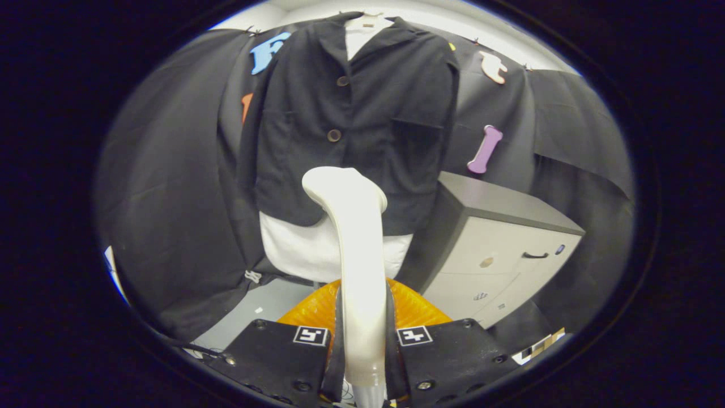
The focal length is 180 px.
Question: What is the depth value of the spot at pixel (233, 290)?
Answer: Roughly 27.0 centimeters.

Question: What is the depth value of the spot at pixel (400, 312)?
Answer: Roughly 8.5 centimeters.

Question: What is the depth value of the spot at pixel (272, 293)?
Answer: Roughly 30.4 centimeters.

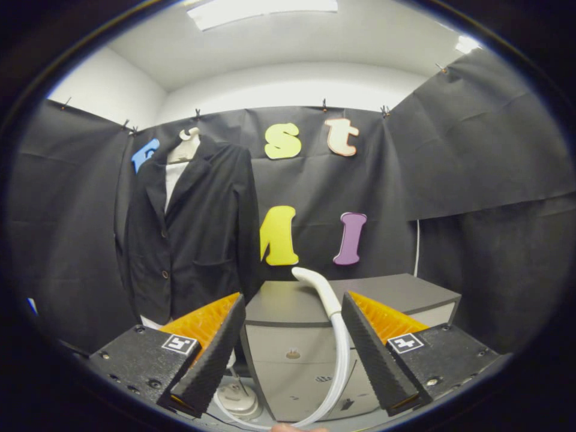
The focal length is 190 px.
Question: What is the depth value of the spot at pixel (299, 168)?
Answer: Roughly 97.7 centimeters.

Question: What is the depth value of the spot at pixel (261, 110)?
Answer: Roughly 101.1 centimeters.

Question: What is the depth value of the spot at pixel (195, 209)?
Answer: Roughly 45.1 centimeters.

